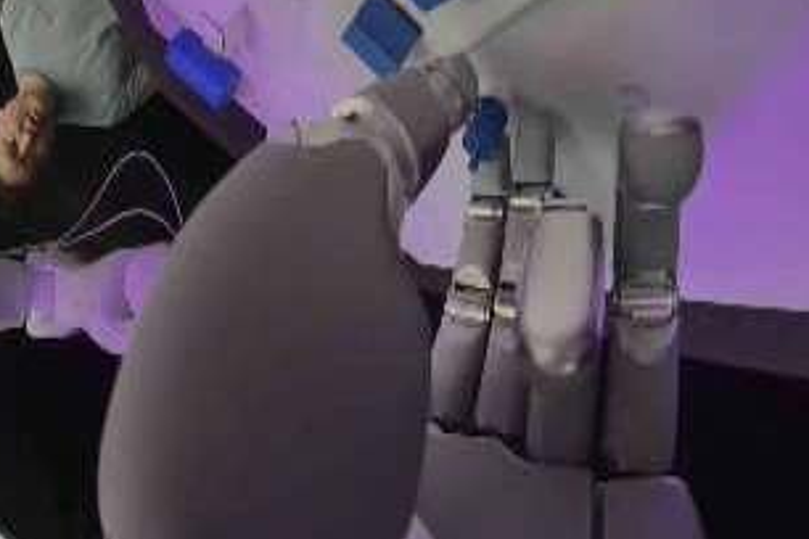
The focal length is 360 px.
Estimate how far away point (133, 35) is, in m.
0.399
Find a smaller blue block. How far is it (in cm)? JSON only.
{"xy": [382, 35], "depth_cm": 11.2}
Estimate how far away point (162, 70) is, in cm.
44.6
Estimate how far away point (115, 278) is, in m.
0.339
